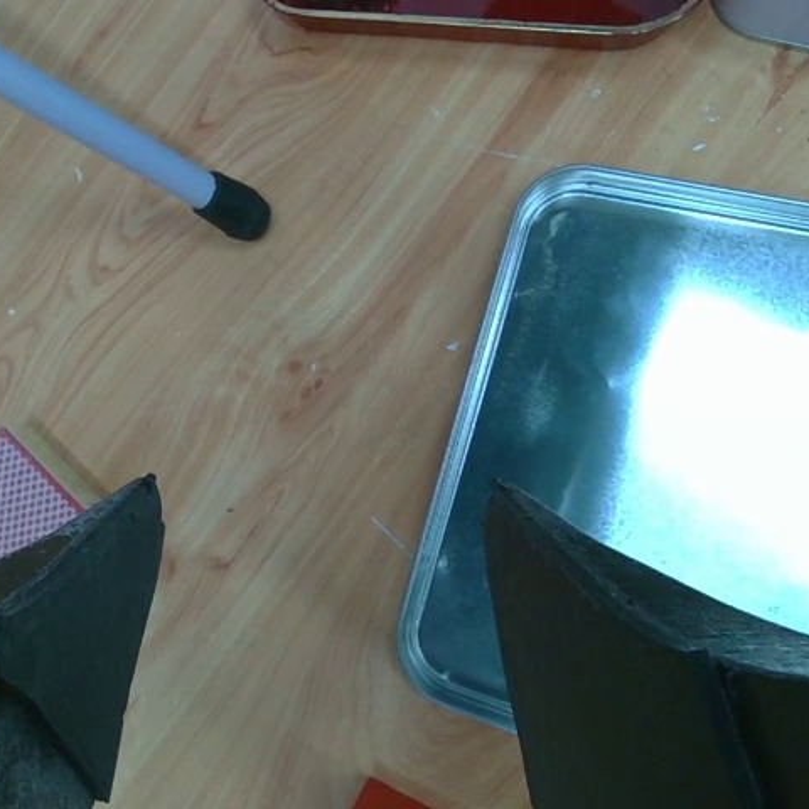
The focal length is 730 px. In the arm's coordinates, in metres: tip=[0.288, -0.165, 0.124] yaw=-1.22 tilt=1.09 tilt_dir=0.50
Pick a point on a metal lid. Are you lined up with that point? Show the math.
Metal lid: pixel (781, 388)
Where the gripper would land, going straight down: (409, 516)
Error right in the picture ≈ 0.120 m
Error up in the picture ≈ 0.039 m
Picture right, in the arm's axes = (cos(yaw), sin(yaw)) = (cos(-1.22), sin(-1.22)) = (0.344, -0.939)
Picture up, in the arm's axes = (-sin(yaw), cos(yaw)) = (0.939, 0.344)
Move = error right * picture right + error up * picture up = 0.120 * (0.344, -0.939) + 0.039 * (0.939, 0.344) = (0.078, -0.099) m
Goal = tip + move = (0.288, -0.165) + (0.078, -0.099) = (0.366, -0.264) m
Distance to move = sqrt(0.078^2 + (-0.099)^2) = 0.126 m
Lined up (within 0.02 m)? 0.126 >= 0.02, so no
